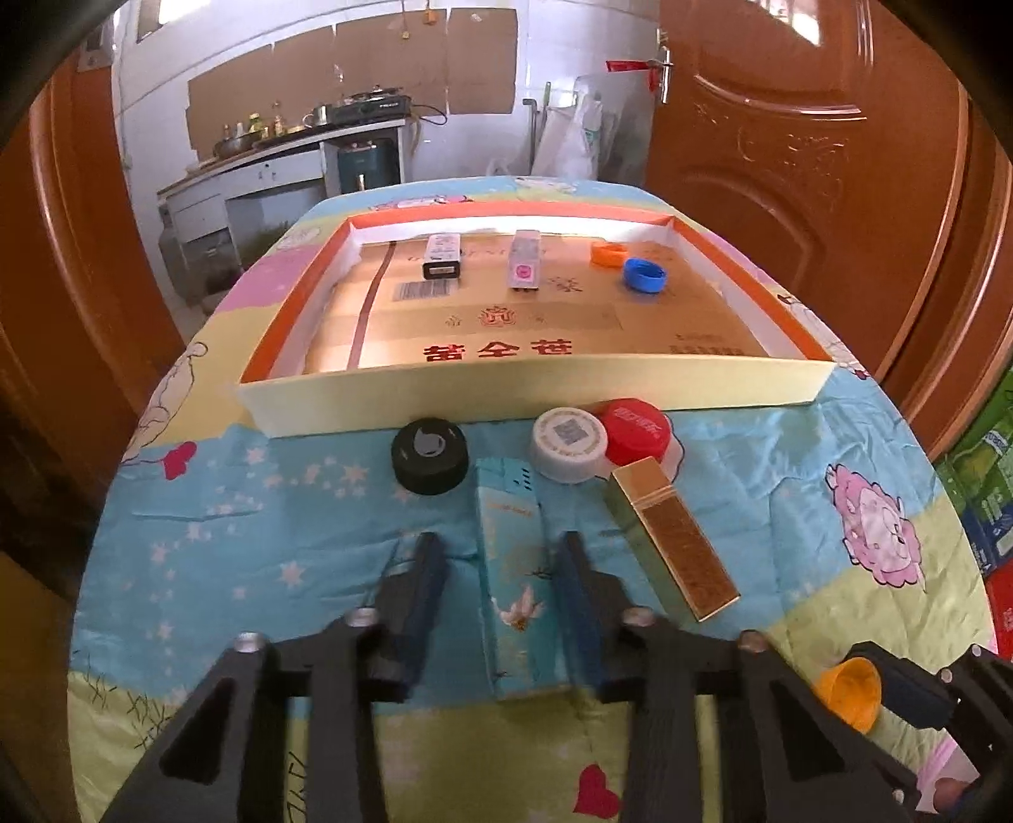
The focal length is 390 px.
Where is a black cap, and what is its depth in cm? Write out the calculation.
Location: (430, 456)
Edges: (391, 461), (468, 451)
Apparent span = √((468 − 391)² + (461 − 451)²) = 78 px
True span ≈ 2.9 cm
Distance from the camera = focal length × true span / apparent span = 390 × 2.9 / 78 = 14.5 cm
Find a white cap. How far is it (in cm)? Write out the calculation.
Location: (570, 443)
Edges: (530, 453), (608, 438)
Apparent span = √((608 − 530)² + (453 − 438)²) = 79 px
True span ≈ 3.0 cm
Distance from the camera = focal length × true span / apparent span = 390 × 3.0 / 79 = 14.8 cm
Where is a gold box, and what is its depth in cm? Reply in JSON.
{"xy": [670, 539], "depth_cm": 11.3}
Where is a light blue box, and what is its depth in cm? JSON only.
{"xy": [513, 570], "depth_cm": 11.4}
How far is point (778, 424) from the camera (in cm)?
16.7
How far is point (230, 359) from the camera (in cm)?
19.4
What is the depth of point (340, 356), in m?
0.192
